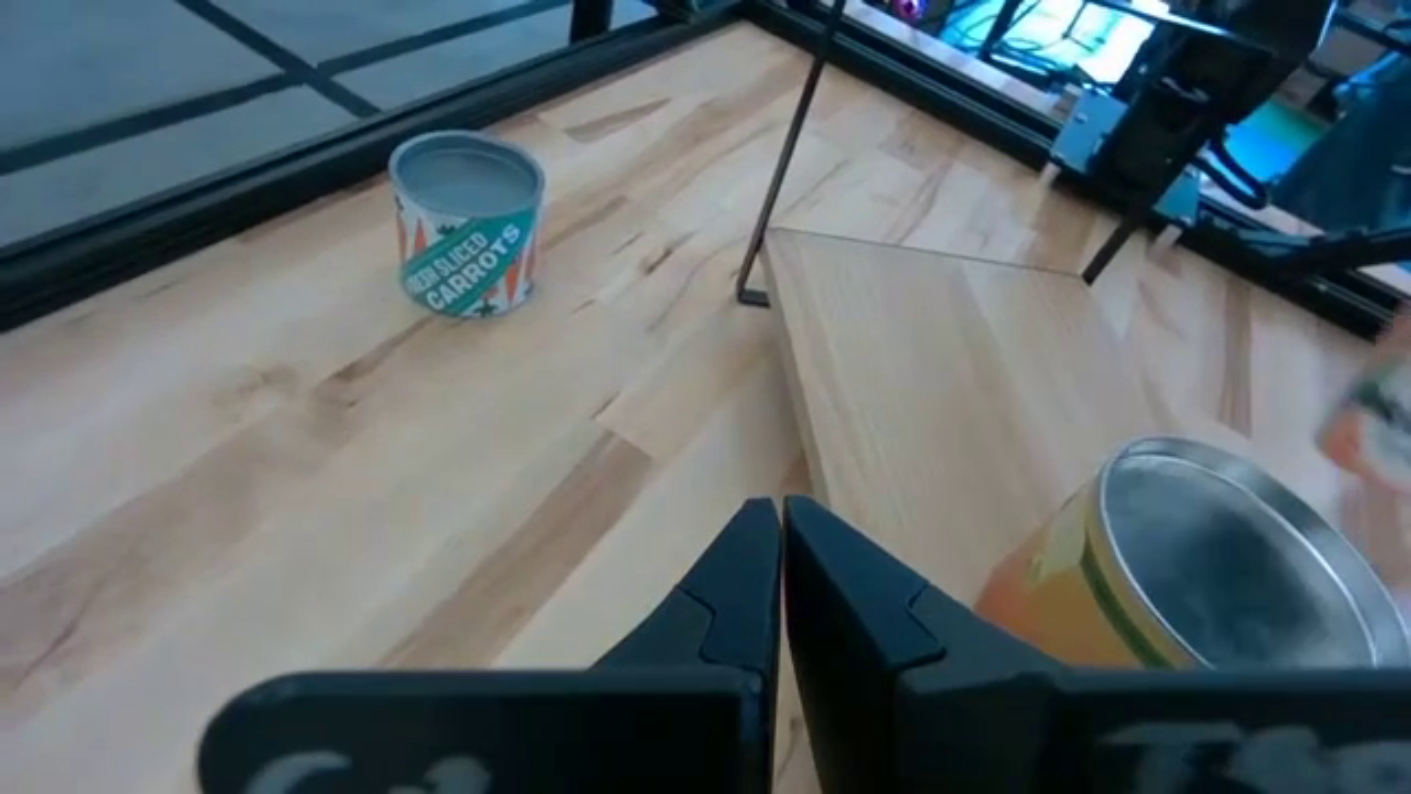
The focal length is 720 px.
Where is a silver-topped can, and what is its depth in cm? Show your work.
Position in the image: (468, 179)
Edge pixels: (466, 131), (466, 316)
Apparent span = 316 − 131 = 185 px
Physical span ≈ 8.5 cm
Distance = focal length × physical span / apparent span = 720 × 8.5 / 185 = 33.1 cm
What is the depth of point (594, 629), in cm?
25.2
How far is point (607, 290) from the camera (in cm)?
36.9
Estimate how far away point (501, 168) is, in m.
0.325
